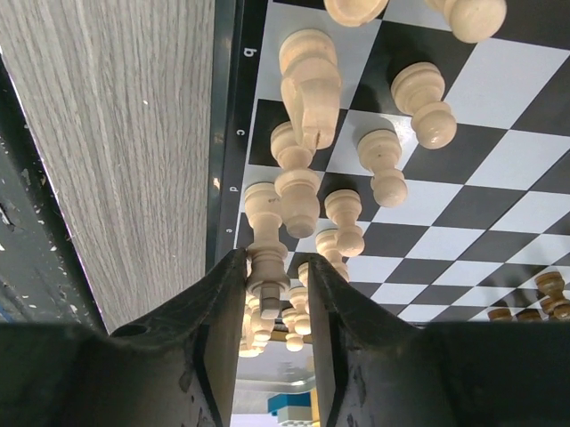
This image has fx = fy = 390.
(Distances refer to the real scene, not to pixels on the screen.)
distance from the spot at <381, 130> to the spot at <510, 28>:
48 mm.
the spot at <510, 28> range from camera:
113 mm.
estimated depth of the spot at <381, 130>:
141 mm.
closer: the spot at <238, 105> or the spot at <347, 158>:
The spot at <238, 105>.
the spot at <20, 75> distance from lens:
135 mm.
the spot at <248, 161> behind the spot at <215, 71> (depth):
27 mm.
the spot at <215, 71> / the spot at <20, 75> distance:
73 mm.
